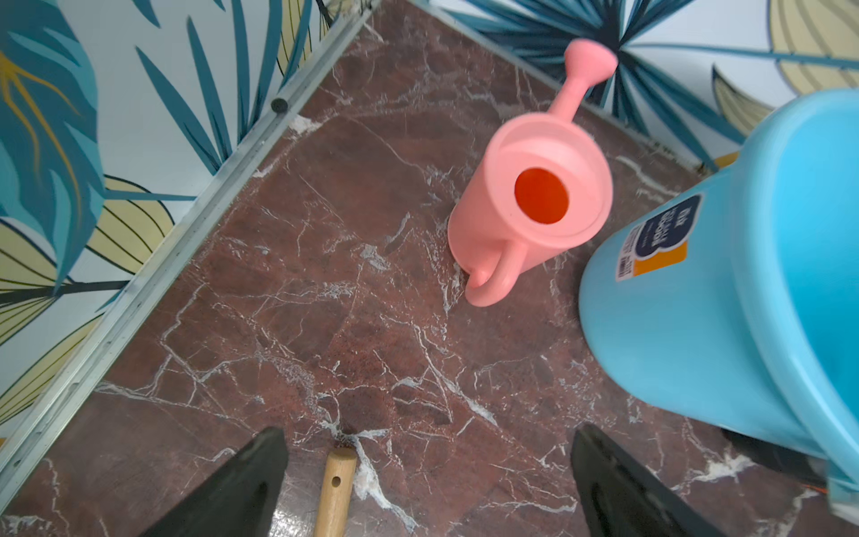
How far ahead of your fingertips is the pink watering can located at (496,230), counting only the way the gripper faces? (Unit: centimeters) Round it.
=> 13 cm
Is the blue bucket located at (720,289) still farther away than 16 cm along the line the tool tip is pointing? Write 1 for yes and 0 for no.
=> 0
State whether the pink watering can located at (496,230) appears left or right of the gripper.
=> right
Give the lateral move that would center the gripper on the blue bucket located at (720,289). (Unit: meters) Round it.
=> 0.16 m right
